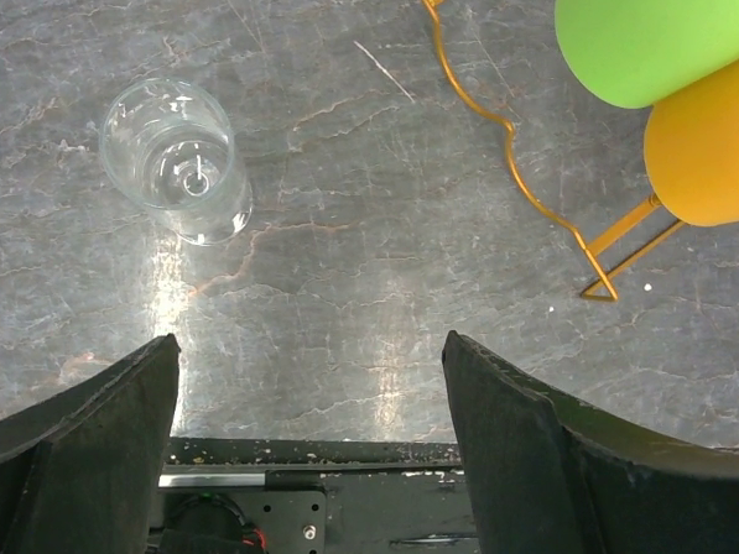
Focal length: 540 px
Give me the range from the camera to point column 275, row 135. Measure in millimeters. A rough figure will do. Tell me briefly. About 426 mm.
Need depth of point column 402, row 9 from the camera. Measure in millimeters. A rough figure will do. Tell me briefly. Looks like 444 mm.
Point column 196, row 515 and point column 293, row 58: distance? Measure in millimeters. A rough figure will do. Tell me briefly. Close to 365 mm.
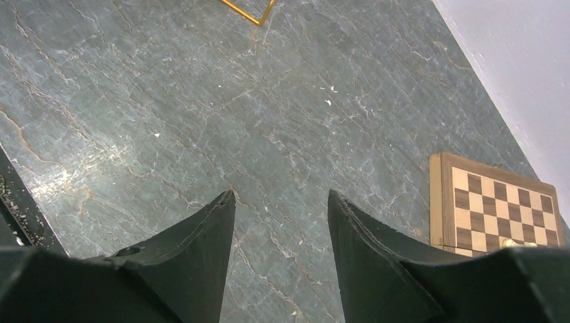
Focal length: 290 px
Give me the range from the camera to point column 523, row 187. Measure in millimeters. A rough figure will do. Tell me briefly. About 504 mm.
Need depth of point column 179, row 244 from the camera. Measure in millimeters. A rough figure will do. Tell me briefly. Looks like 80 mm.
Point column 272, row 225 and point column 257, row 36: distance? Measure in millimeters. A rough figure will do. Tell me briefly. Close to 254 mm.
